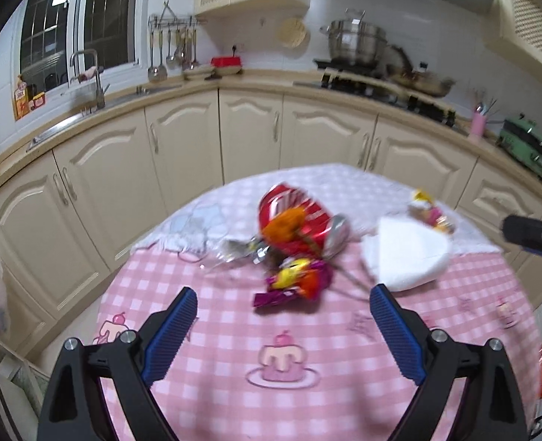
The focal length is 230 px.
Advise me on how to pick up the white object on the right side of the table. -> Approach it slowly and grip it gently by its sides, since it may be light or easily crushed.
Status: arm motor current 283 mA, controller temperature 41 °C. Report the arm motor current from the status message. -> 283 mA
What is the distance between point (325,46) and the spot near (295,282), measured point to point? Answer in a sentence. -> In the real scene, point (325,46) and the spot near (295,282) are separated by 147.6 cm, point to point.
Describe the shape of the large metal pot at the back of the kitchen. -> The pot is roughly cylindrical, with a rounded side and a lid on top.
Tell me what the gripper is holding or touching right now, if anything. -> The gripper doesn't appear to be holding anything, as the space between its black fingers shows only the tablecloth.
